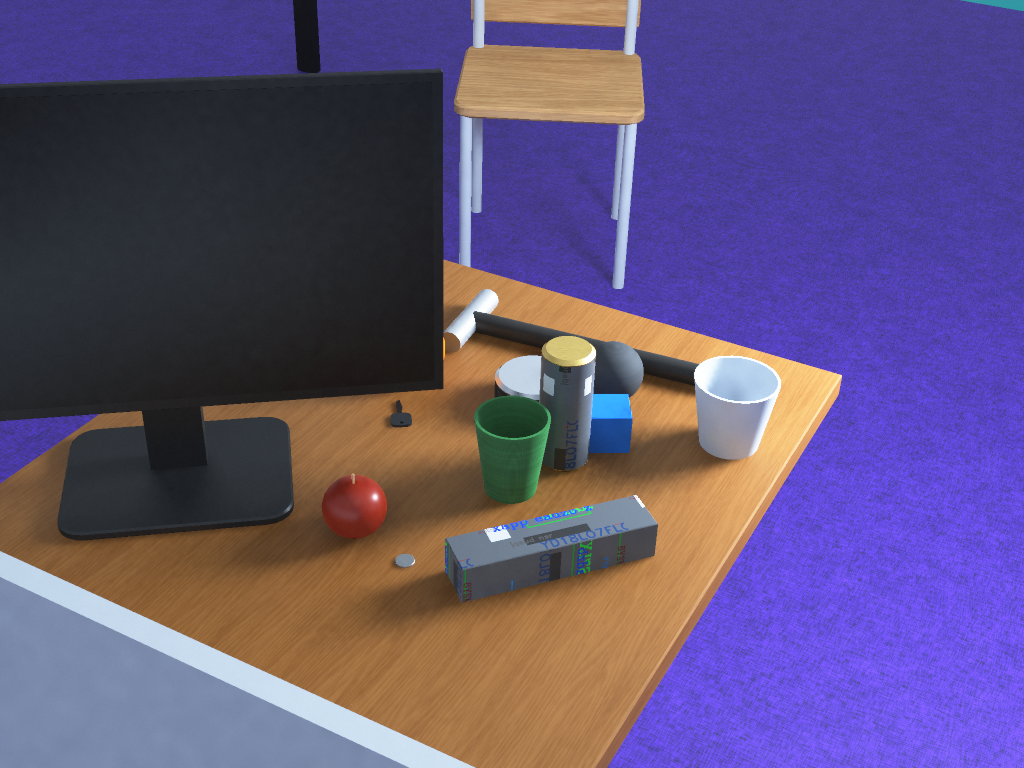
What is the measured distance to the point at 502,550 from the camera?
1195mm

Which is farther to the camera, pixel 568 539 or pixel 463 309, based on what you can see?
pixel 463 309

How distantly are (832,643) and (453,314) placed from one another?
1.066 metres

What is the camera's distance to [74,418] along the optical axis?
279.1cm

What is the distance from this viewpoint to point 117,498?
128.8 centimetres

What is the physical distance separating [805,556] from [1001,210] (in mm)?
1693

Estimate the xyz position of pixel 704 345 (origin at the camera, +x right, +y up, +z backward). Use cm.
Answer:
(22.5, 4.5, -156.8)

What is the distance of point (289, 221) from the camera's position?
1193 millimetres

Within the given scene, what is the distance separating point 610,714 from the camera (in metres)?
1.090

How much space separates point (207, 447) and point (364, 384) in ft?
0.601

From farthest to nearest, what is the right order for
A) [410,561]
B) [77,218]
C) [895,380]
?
[895,380] > [410,561] > [77,218]

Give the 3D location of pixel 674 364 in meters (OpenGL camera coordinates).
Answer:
(0.180, 0.022, -1.488)

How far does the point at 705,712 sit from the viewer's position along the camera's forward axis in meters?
2.162

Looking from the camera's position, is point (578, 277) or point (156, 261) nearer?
point (156, 261)

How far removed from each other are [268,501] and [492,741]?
1.176 feet

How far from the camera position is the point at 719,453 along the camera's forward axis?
54.40 inches

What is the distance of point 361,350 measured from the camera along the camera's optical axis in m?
1.280
